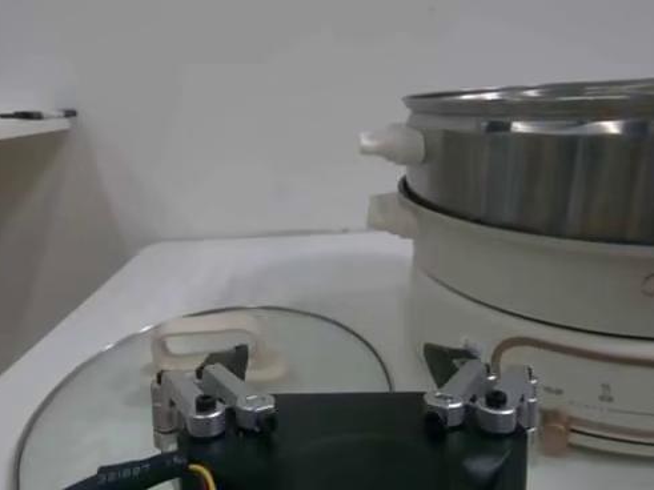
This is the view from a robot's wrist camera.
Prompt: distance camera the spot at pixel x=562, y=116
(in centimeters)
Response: 22.2 cm.

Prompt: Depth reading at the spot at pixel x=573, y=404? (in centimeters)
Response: 26.8 cm.

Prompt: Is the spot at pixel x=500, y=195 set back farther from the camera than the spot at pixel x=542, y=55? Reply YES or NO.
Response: NO.

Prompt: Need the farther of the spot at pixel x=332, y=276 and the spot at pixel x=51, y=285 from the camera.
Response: The spot at pixel x=51, y=285.

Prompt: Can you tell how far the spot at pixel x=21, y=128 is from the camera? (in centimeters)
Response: 56.4 cm.

